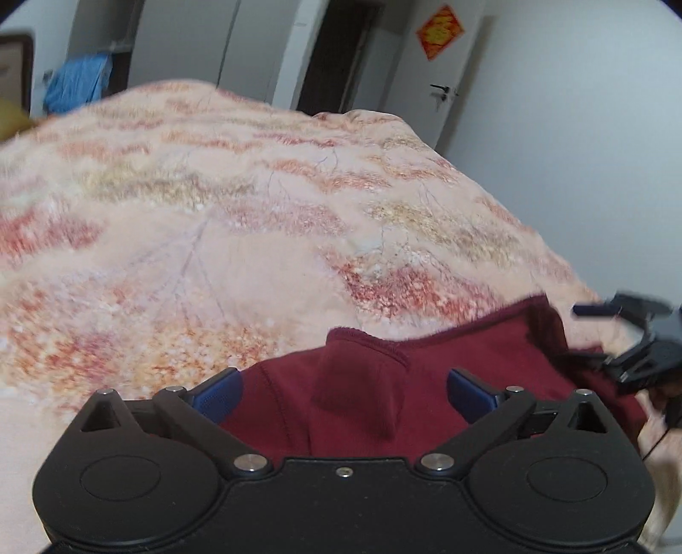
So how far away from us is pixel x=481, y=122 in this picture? Approximately 80.3 inches.
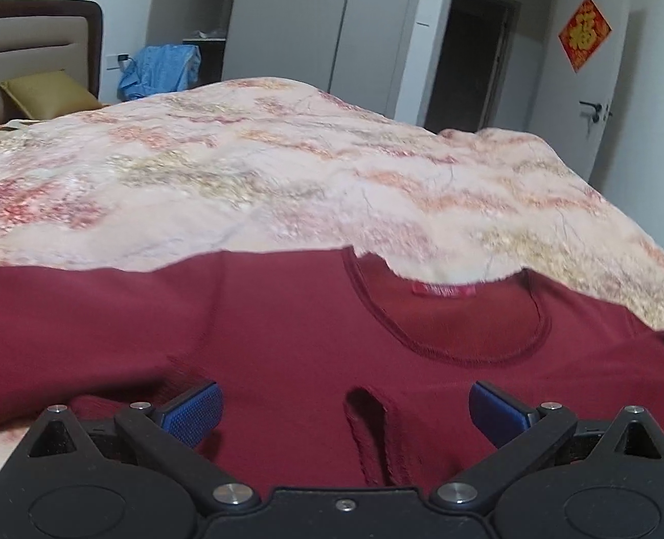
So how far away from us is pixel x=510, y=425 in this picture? Approximately 4.0 inches.
